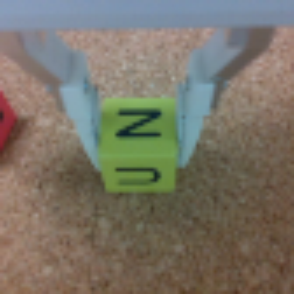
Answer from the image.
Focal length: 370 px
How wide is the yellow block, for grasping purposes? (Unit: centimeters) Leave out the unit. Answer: 3.5
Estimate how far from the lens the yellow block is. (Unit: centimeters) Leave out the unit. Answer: 16.7
